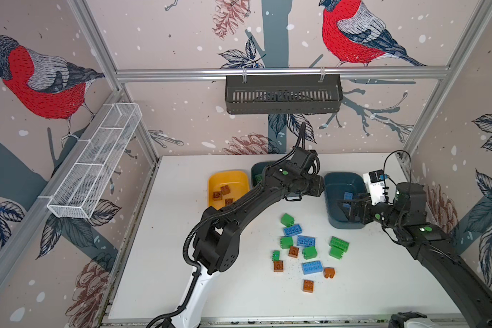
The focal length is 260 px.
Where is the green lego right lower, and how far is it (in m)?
(335, 251), 0.932 m
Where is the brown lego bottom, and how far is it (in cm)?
(308, 285), 83.9 cm
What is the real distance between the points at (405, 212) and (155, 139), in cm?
106.7
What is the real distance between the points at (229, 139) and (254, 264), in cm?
59.4
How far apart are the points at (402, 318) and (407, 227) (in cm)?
24.7
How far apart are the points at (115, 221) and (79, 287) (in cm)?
26.0
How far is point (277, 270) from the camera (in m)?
0.887
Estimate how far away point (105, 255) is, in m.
0.918
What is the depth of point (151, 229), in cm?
101.3
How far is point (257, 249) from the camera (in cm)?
95.0
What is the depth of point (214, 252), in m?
0.570
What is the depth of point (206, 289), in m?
0.619
